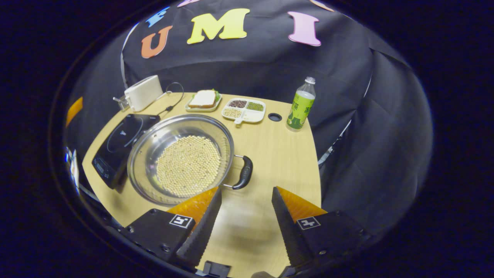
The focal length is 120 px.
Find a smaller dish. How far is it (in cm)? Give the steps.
Location: (237, 112)
Endpoints: (222, 111), (265, 111)
Size in pixels = 265 - 222 = 43 px
True size ≈ 17.2 cm
Distance = focal length · true size / size in pixels = 120 · 17.2 / 43 = 48.0 cm
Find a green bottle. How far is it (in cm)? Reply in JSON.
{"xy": [304, 97], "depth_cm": 31.4}
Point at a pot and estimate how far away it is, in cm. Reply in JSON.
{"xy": [187, 124], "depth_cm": 32.4}
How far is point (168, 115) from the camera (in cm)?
46.1
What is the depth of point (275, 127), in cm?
43.0
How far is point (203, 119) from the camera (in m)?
0.31
